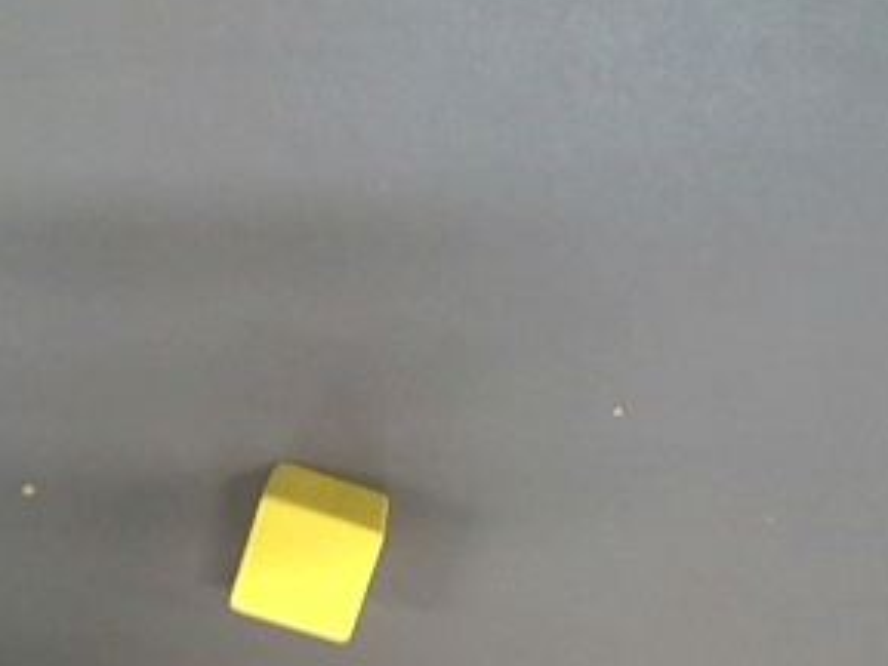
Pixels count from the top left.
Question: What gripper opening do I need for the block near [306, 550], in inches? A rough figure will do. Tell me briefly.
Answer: Width-wise, the block near [306, 550] comes in at 2in.

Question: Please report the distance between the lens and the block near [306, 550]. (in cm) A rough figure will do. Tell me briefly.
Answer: From the viewpoint of this photo, the block near [306, 550] is 46cm away.

